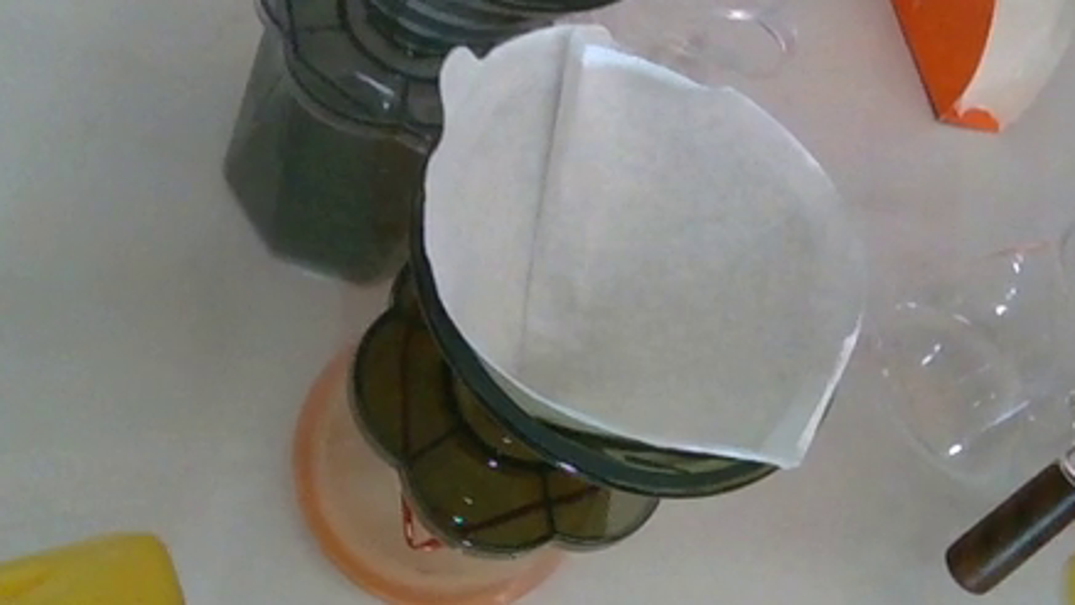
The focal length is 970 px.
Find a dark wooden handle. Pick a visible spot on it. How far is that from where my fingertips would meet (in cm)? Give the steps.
Where the fingertips would meet: pixel (661, 580), depth ≈ 9.4 cm
Dark wooden handle: pixel (1034, 515), depth ≈ 35.2 cm
Ahead = object depth - fingertip depth = 35.2 - 9.4 = 25.8 cm
Right of the fingertips ≈ 14.1 cm
Down from the fingertips ≈ 7.3 cm
Total distance = √(ahead² + right² + down²) = √(25.8² + 14.1² + 7.3²) = 30.3 cm
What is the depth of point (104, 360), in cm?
30.6
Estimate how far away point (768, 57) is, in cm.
53.2
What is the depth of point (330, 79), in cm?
27.9
